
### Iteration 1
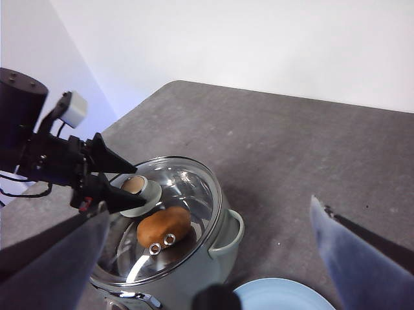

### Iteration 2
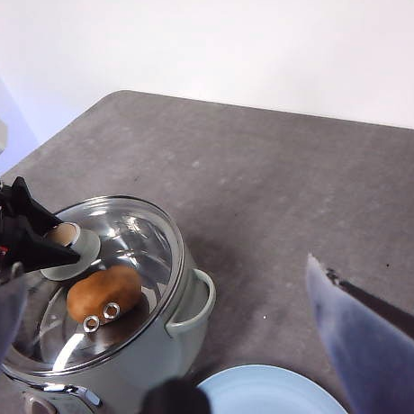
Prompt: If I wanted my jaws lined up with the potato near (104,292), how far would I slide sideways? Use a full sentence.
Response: To line the gripper up with the potato near (104,292), it needs to move 7.5 cm left.

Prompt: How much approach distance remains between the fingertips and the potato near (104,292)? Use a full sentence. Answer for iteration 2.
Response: Only counting the approach direction, the potato near (104,292) is forward of the fingertip plane by 28.6 cm.

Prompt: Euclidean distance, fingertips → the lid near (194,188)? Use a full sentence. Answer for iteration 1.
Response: The straight-line distance between the gripper tips and the lid near (194,188) is 40.1 cm.

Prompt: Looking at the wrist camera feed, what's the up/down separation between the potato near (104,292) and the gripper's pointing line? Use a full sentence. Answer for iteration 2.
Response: Measured in the wrist cam image, the potato near (104,292)'s vertical distance from the end effector's aim line is 20.4 cm down.

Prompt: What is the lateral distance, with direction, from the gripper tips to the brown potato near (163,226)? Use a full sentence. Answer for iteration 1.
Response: Seen from the wrist camera, the brown potato near (163,226) is offset from the fingertips by 7.8 cm left.

